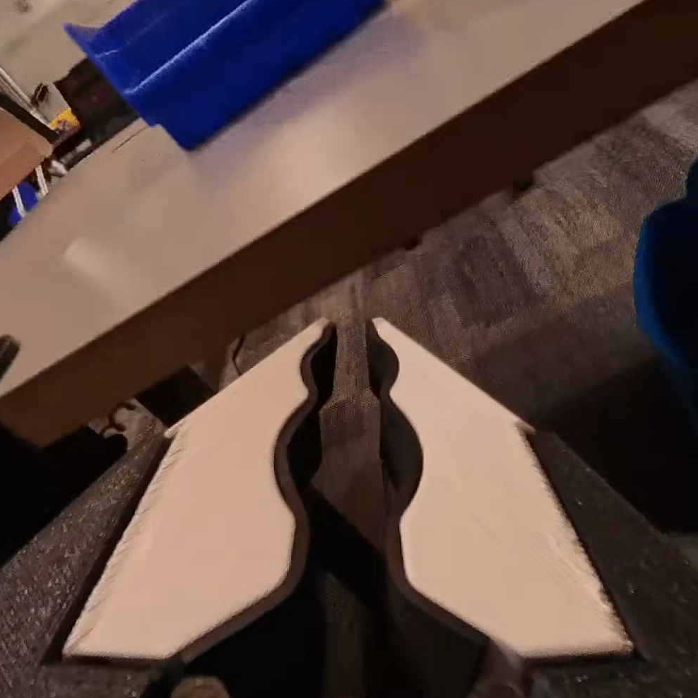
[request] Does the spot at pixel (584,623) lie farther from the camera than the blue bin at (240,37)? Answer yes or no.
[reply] No.
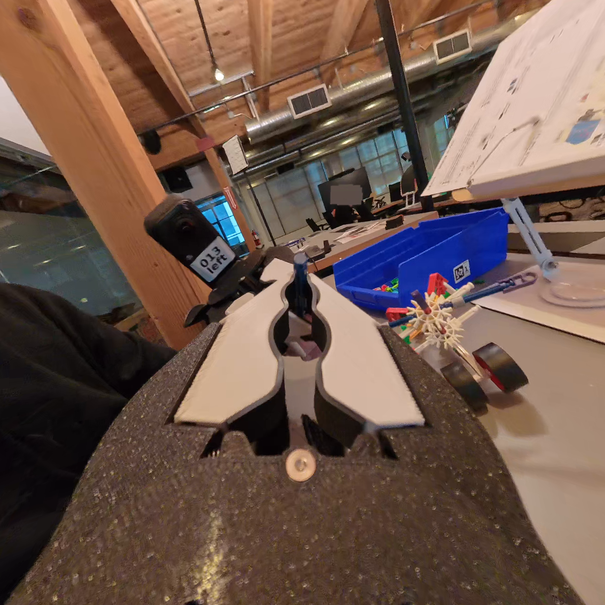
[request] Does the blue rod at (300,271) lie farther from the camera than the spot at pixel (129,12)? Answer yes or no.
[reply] No.
